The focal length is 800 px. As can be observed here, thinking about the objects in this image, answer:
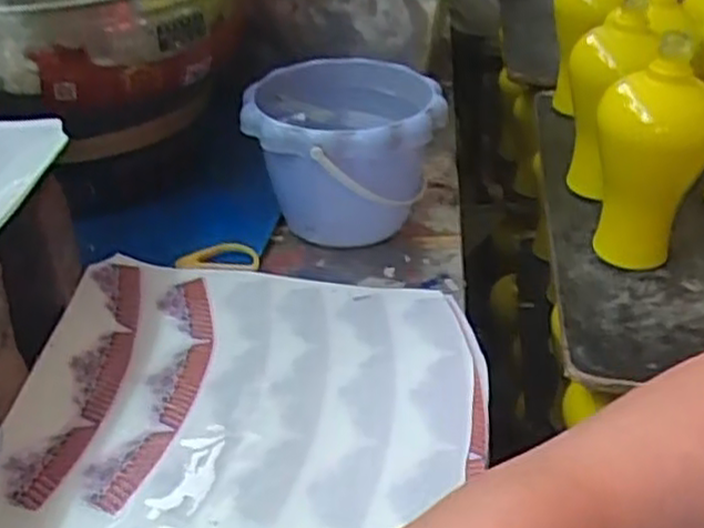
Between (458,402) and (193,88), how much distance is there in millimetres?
310

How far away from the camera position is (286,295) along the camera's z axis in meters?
0.583

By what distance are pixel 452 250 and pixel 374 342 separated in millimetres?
141

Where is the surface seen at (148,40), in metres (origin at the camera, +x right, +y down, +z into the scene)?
(-0.137, -0.150, 0.539)

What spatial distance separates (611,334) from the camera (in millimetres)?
674

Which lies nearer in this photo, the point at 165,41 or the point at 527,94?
the point at 165,41

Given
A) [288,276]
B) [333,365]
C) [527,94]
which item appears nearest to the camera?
[333,365]

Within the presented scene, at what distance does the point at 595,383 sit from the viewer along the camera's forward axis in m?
0.628

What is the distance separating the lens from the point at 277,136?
1.839 ft

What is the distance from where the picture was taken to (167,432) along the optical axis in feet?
1.561

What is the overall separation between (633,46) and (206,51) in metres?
0.444

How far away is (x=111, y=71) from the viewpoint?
0.544 metres

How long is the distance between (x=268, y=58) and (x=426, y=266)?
1.064ft

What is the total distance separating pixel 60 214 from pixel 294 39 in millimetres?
370

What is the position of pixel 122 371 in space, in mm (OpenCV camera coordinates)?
(-149, 69, 519)

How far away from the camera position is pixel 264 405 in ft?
1.624

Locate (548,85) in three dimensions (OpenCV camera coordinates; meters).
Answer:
(0.302, -0.274, 1.223)

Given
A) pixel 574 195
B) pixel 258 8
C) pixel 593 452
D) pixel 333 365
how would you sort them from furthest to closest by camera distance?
pixel 574 195 → pixel 258 8 → pixel 333 365 → pixel 593 452

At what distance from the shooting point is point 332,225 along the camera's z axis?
636mm

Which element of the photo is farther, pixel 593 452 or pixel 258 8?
pixel 258 8

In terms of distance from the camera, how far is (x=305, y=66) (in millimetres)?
678

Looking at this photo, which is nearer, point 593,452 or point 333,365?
point 593,452

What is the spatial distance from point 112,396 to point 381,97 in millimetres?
327
